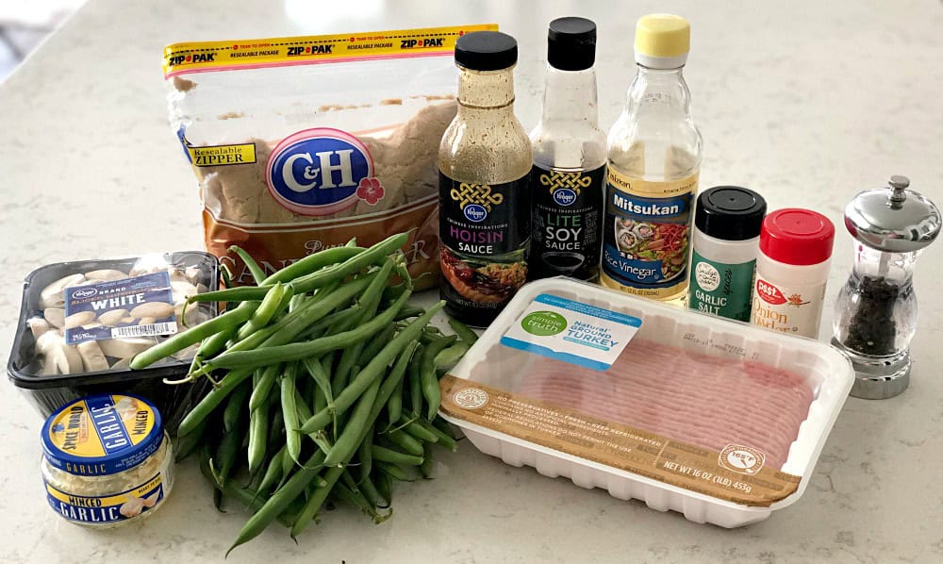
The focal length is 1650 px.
Depth to the rice vinegar bottle located at (653, 170), please. Report lengths in centimeters.
=> 112.8 cm
How far should the jaws open to grab the rice vinegar bottle located at (653, 170) (centimeters)?
=> 5.9 cm
Between the white foam meat tray located at (671, 331) and the rice vinegar bottle located at (653, 170), which object is physically bigger?
=> The white foam meat tray
Could you tell me whether the pile of green bean would fit into a gap 9 cm wide? Reply YES or NO.
=> NO
What distance is there between the pile of green bean located at (318, 387) and the rice vinegar bottle located at (653, 170) (centimeters)?
=> 28.5 cm
